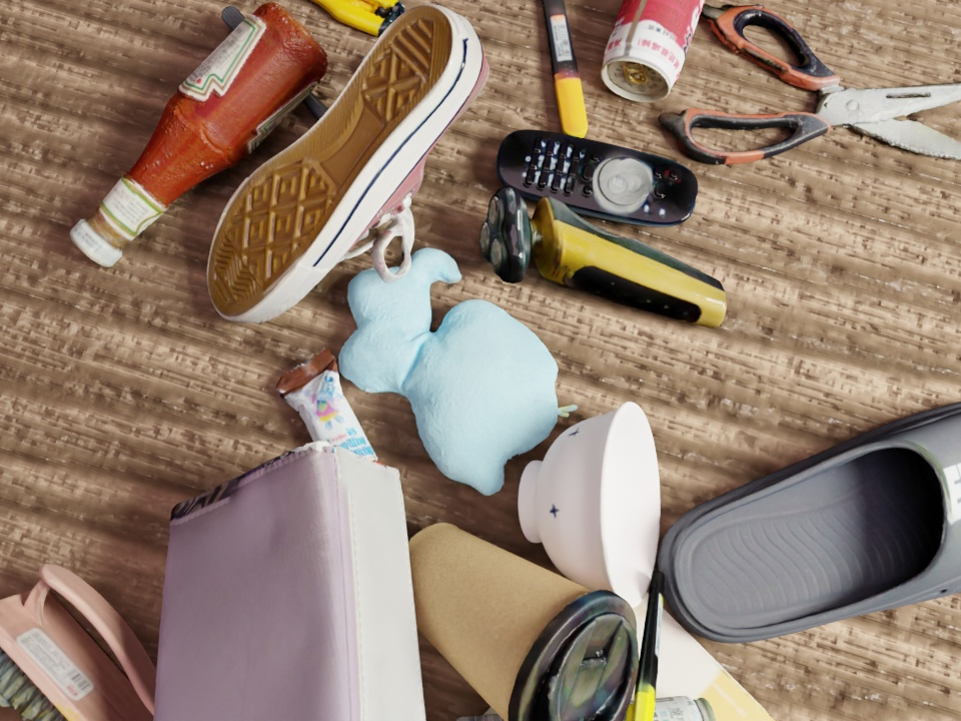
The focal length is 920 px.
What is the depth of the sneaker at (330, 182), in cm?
58.0
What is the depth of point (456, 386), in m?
0.560
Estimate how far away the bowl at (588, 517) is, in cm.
54.7
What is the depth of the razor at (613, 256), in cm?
59.6
